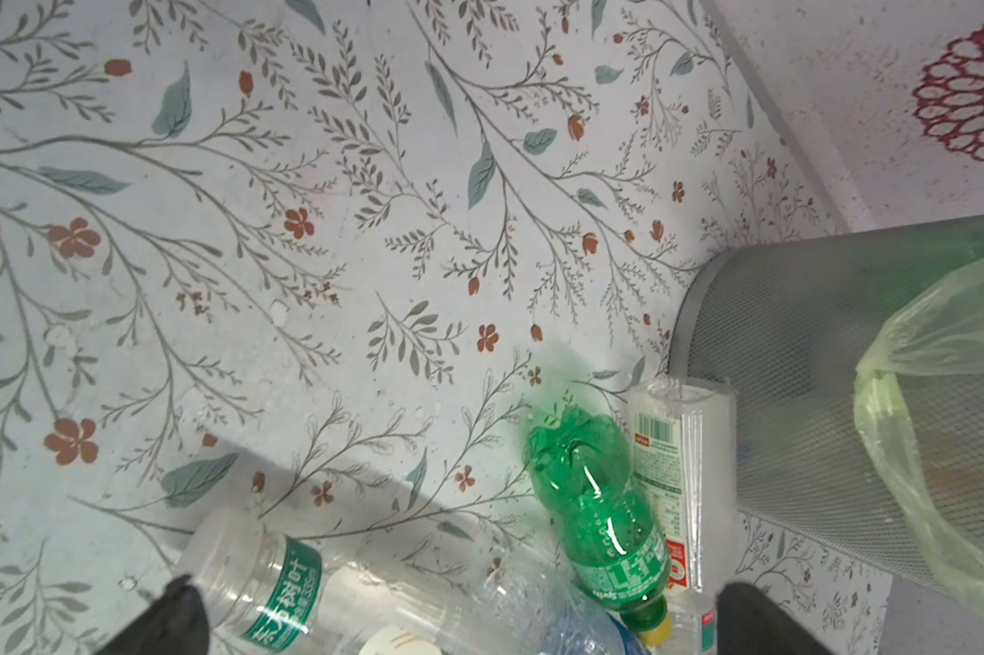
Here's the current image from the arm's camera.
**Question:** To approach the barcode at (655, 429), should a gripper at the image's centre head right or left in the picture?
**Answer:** right

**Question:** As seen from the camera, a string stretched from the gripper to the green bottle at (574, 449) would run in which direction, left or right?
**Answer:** right

